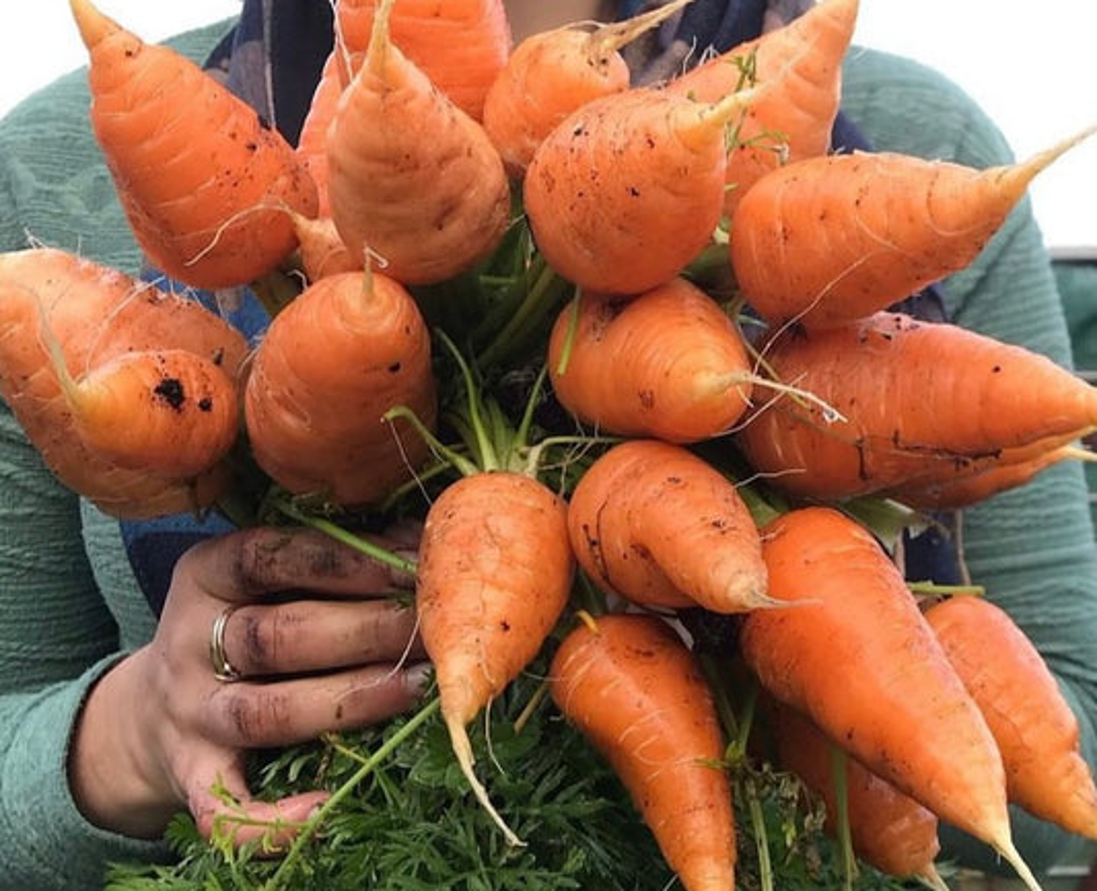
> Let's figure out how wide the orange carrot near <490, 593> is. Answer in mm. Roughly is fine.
40 mm wide.
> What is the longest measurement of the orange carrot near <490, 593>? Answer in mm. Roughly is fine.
Estimated 98 mm.
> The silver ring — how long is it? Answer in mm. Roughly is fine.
My estimate is 21 mm.
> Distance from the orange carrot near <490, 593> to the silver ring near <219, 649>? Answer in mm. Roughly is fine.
Looks like 100 mm.
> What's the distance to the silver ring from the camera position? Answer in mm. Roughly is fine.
561 mm.
